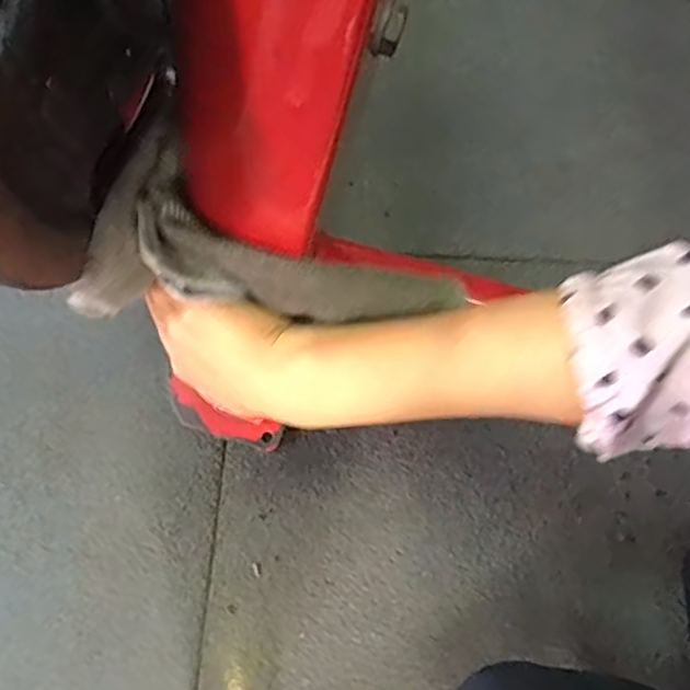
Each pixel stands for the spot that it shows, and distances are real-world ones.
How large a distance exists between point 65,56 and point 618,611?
57.5 cm

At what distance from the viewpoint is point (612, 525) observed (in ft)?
1.989

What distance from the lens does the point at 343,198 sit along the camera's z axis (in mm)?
726

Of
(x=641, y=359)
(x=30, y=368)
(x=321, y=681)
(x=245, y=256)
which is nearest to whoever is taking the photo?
(x=641, y=359)

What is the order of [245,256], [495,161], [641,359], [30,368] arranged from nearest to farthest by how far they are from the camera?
[641,359], [245,256], [30,368], [495,161]

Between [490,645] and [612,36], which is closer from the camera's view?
[490,645]

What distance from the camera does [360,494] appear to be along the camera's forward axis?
2.025 feet

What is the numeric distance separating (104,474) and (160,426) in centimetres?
6.5

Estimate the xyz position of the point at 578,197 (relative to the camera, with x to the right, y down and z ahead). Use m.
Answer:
(0.257, -0.162, 0.753)

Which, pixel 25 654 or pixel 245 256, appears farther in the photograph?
pixel 25 654

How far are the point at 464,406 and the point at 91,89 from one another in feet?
0.754

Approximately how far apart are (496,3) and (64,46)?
68.4 cm

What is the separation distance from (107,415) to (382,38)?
462 millimetres

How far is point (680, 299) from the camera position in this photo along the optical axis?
297mm

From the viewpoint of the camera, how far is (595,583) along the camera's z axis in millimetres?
592

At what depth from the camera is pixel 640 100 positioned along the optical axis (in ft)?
2.552

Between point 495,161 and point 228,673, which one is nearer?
point 228,673

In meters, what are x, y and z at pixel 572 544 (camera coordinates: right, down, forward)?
(0.200, 0.176, 0.604)

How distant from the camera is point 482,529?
23.91 inches

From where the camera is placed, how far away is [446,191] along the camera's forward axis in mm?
747

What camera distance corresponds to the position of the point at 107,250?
1.154 feet

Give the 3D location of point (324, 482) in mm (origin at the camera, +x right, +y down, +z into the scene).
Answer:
(-18, 125, 621)

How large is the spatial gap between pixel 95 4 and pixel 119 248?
119 millimetres
